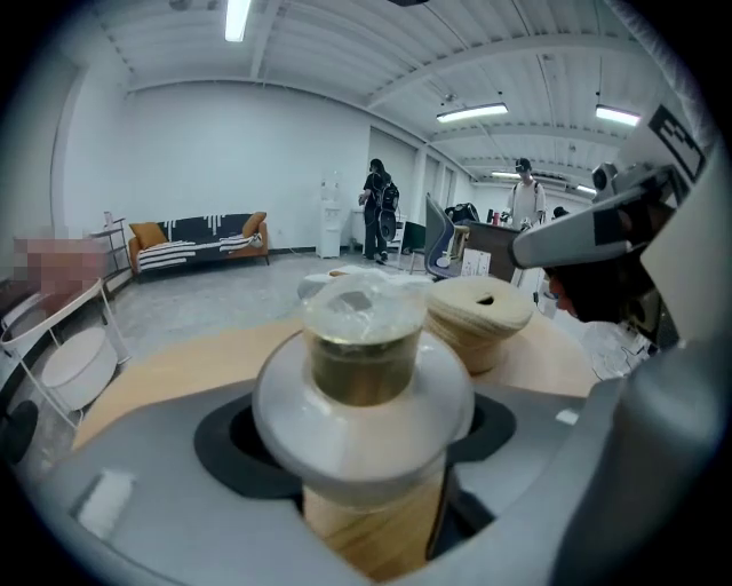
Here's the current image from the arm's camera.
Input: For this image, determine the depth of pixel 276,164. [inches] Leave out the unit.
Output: 83.1
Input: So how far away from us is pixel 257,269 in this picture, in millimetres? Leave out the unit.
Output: 1912
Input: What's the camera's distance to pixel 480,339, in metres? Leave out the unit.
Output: 0.176
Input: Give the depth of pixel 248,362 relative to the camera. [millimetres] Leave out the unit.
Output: 205
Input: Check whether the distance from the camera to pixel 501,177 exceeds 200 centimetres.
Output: yes
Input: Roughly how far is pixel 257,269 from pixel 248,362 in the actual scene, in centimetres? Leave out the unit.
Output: 206.6
